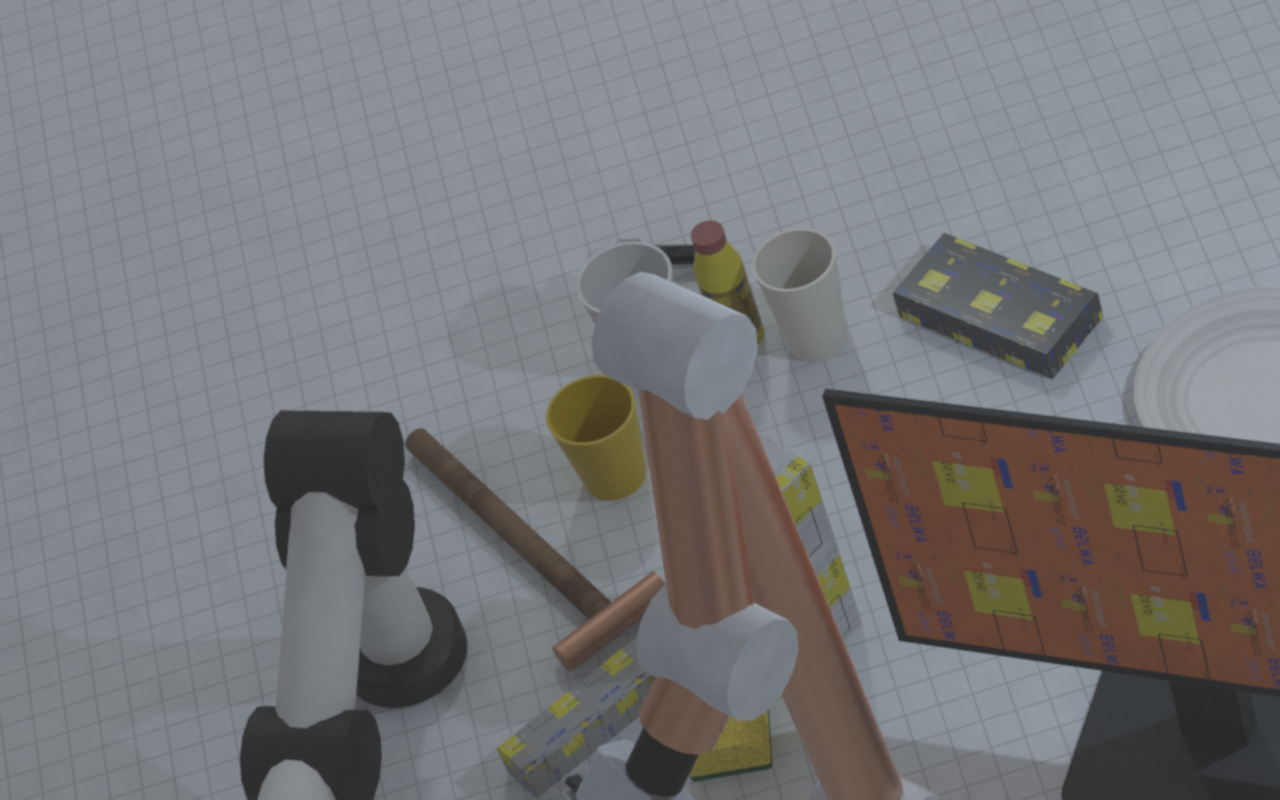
i need the depth for the cup at <599, 435>
Options: 3.58m | 1.71m | 0.81m | 7.49m
3.58m
i need the depth for the box at <998, 305>
Options: 3.55m | 5.71m
3.55m
i need the depth for the bottle at <723, 273>
Options: 3.56m | 6.26m
3.56m
